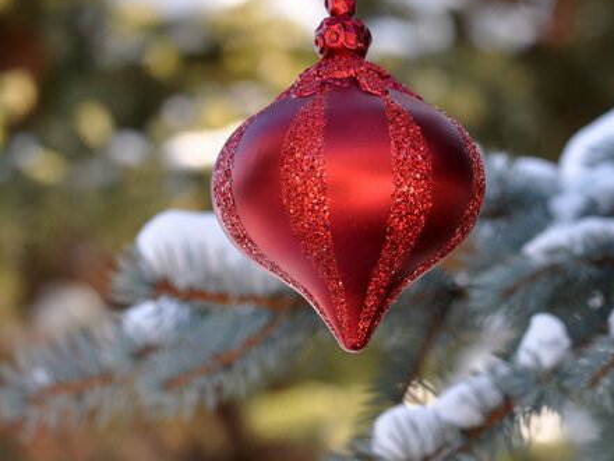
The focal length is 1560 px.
In this photo, of the red glass ornament and the clump of snow at 200,254, the one closer to the camera is the red glass ornament.
Measured from the camera, the brown twig at 228,298 is 66 cm away.
The Euclidean distance from the brown twig at 228,298 to the red glass ornament at 349,182 measures 16 cm.
